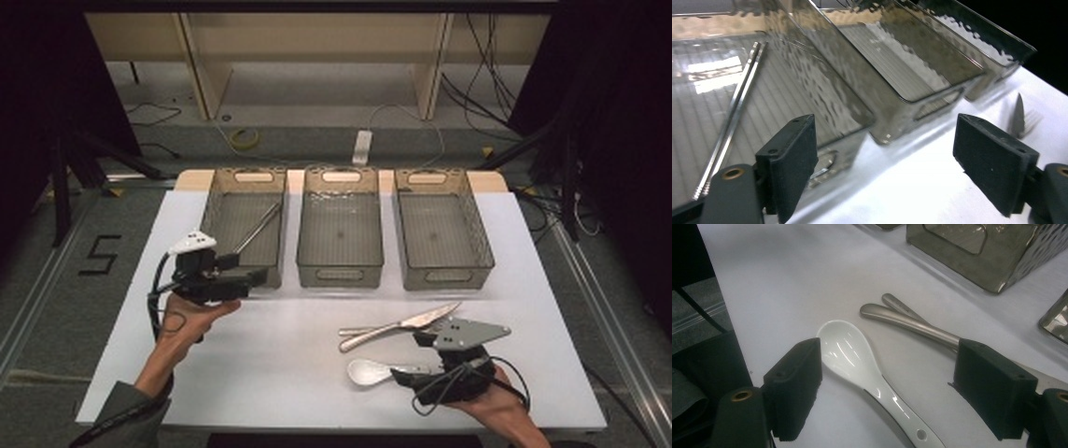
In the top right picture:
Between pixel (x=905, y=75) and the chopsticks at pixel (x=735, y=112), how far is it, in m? About 0.245 meters
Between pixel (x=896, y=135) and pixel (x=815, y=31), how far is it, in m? About 0.176 meters
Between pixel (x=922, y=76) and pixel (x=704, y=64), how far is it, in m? About 0.302 meters
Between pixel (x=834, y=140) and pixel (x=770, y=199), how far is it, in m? About 0.069 meters
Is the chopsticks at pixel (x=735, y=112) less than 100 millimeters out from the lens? No
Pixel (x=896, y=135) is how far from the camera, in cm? About 23.4 centimeters
